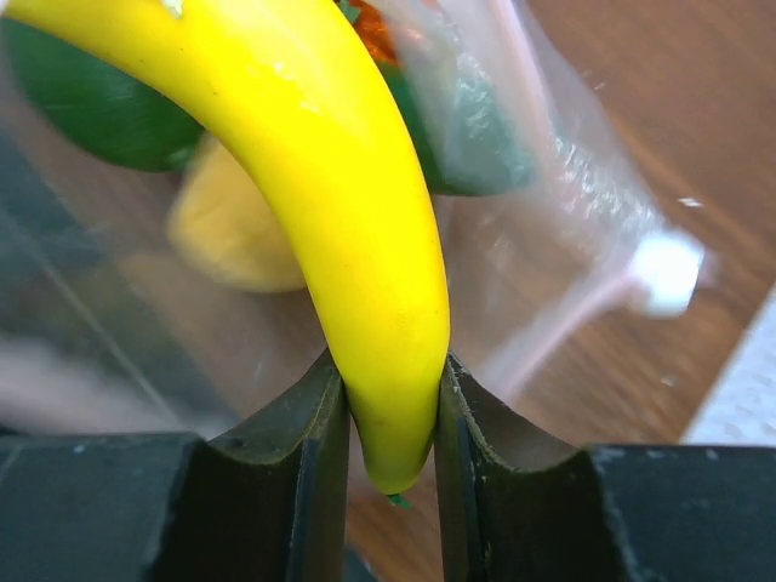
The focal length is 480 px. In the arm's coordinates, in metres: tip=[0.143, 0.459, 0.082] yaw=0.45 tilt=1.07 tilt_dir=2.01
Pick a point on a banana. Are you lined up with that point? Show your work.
Banana: at (352, 243)
Where the gripper would land if lowered vertically: (393, 355)
Error right in the image ≈ -0.008 m
Error up in the image ≈ 0.016 m
Image right, in the arm's axes = (cos(yaw), sin(yaw)) = (cos(0.45), sin(0.45)) = (0.900, 0.435)
Image up, in the arm's axes = (-sin(yaw), cos(yaw)) = (-0.435, 0.900)
Move = error right · image right + error up · image up = -0.008 · (0.900, 0.435) + 0.016 · (-0.435, 0.900) = (-0.014, 0.011) m
Target = tip + move = (0.143, 0.459) + (-0.014, 0.011) = (0.129, 0.470) m
Length of the move = √((-0.014)² + 0.011²) = 0.018 m
Lined up (within 0.02 m)? 0.018 < 0.02, so yes
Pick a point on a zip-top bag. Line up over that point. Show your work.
Zip-top bag: at (570, 194)
Where the gripper would land if lowered vertically: (393, 355)
Error right in the image ≈ 0.087 m
Error up in the image ≈ 0.083 m
Image right, in the arm's axes = (cos(yaw), sin(yaw)) = (cos(0.45), sin(0.45)) = (0.900, 0.435)
Image up, in the arm's axes = (-sin(yaw), cos(yaw)) = (-0.435, 0.900)
Move = error right · image right + error up · image up = 0.087 · (0.900, 0.435) + 0.083 · (-0.435, 0.900) = (0.042, 0.113) m
Target = tip + move = (0.143, 0.459) + (0.042, 0.113) = (0.185, 0.572) m
Length of the move = √(0.042² + 0.113²) = 0.121 m
Lined up to begin with (within 0.02 m)? 0.121 ≥ 0.02, so no
